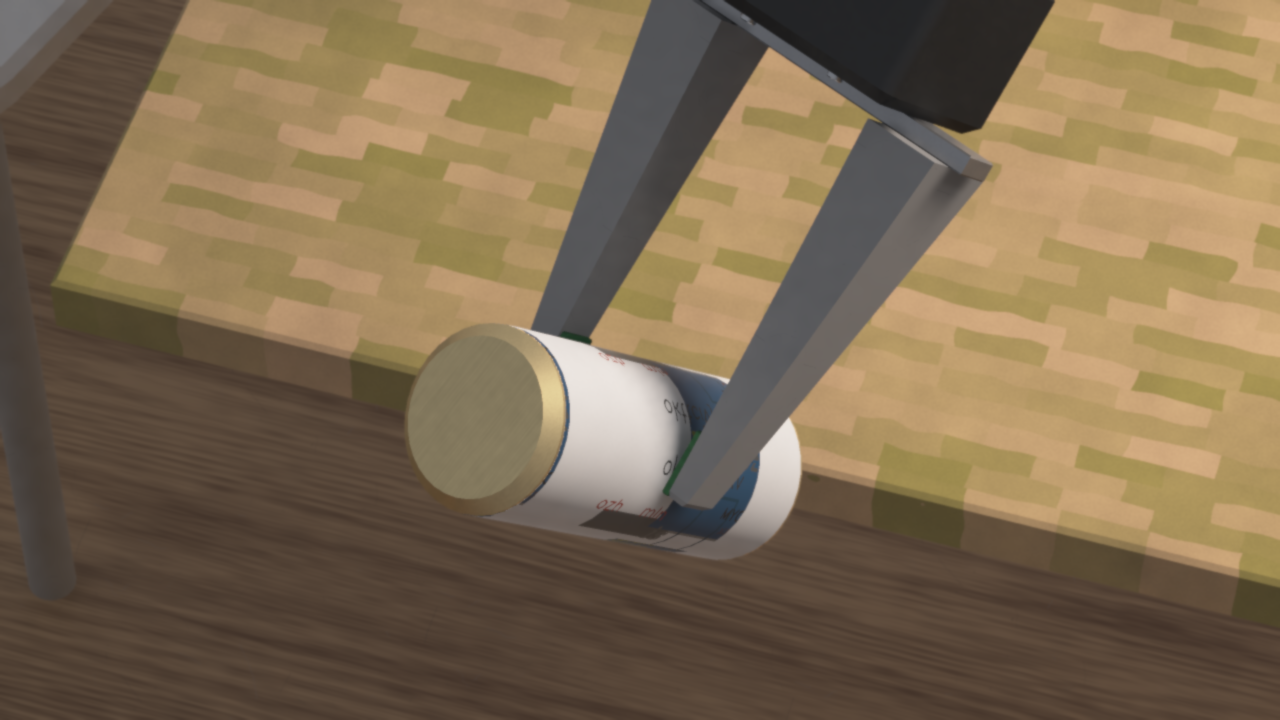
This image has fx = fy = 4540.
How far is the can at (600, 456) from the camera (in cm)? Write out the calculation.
True size ~ 5.2 cm
Endpoints: (586, 536), (620, 353)
Size in the image = sqrt((620 - 586)**2 + (536 - 353)**2) = 186 px
Depth = focal length * true size / size in the image = 4540 * 5.2 / 186 = 126.9 cm
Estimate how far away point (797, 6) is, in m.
1.25
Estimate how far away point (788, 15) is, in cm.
124.7
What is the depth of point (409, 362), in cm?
165.8
